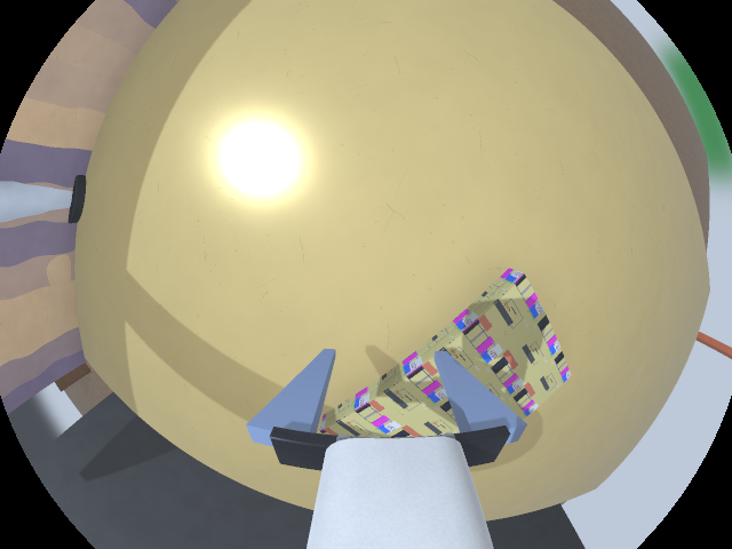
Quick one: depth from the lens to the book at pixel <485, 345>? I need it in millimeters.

165mm

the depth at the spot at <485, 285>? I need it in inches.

7.0in

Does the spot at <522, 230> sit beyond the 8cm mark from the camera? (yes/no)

yes

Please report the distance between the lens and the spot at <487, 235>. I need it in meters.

0.171m

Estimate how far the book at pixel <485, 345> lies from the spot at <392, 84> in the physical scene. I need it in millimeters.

220mm

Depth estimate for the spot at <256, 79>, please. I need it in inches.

5.7in

